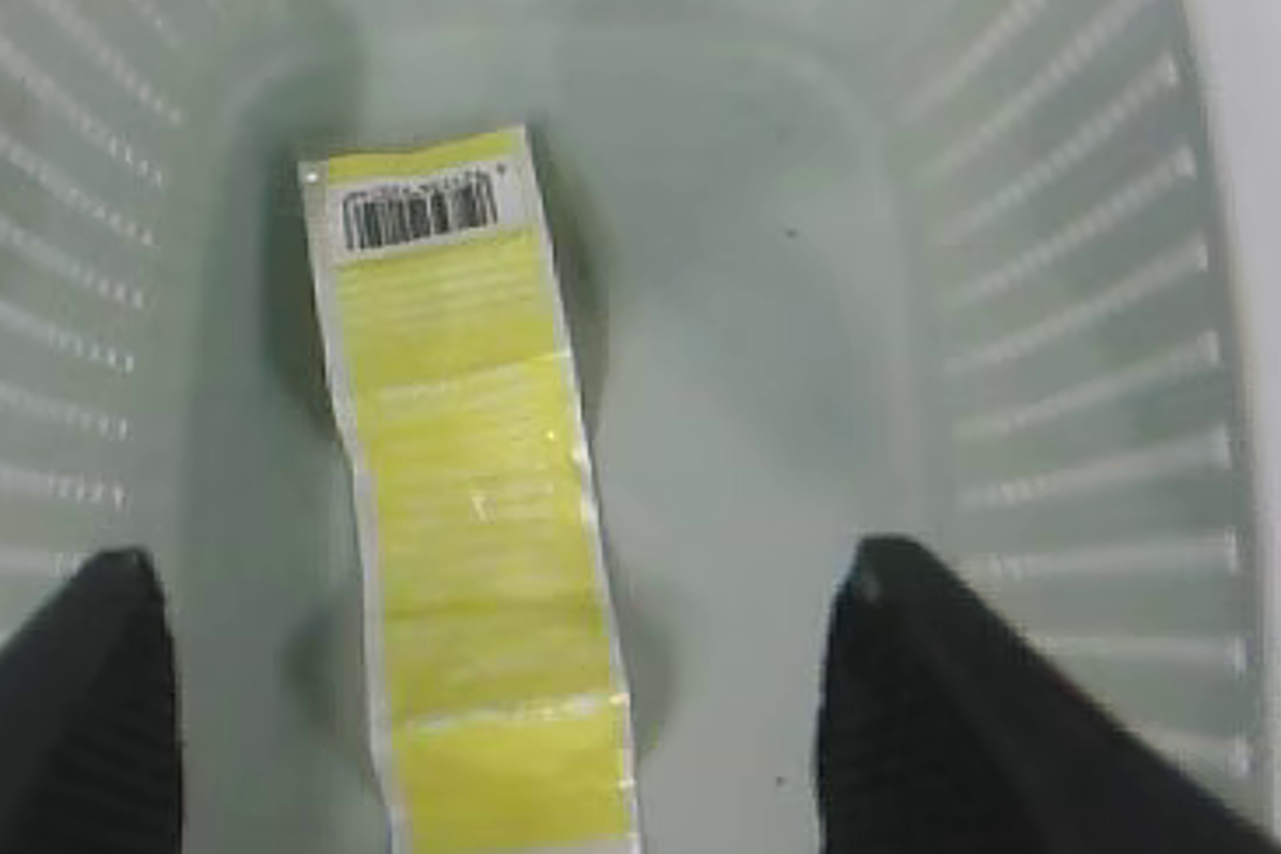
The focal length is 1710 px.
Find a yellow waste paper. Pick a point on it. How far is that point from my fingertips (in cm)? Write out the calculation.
Where the fingertips would meet: pixel (486, 596), depth ≈ 12.1 cm
Yellow waste paper: pixel (491, 659), depth ≈ 25.9 cm
Ahead = object depth - fingertip depth = 25.9 - 12.1 = 13.8 cm
Right of the fingertips ≈ -0.1 cm
Down from the fingertips ≈ 3.9 cm
Straight-line distance = sqrt(ahead^2 + right^2 + down^2) = sqrt(13.8^2 + (-0.1)^2 + 3.9^2) = 14.3 cm
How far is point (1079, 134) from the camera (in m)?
0.228
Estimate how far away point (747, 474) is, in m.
0.280
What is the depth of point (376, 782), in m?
0.271
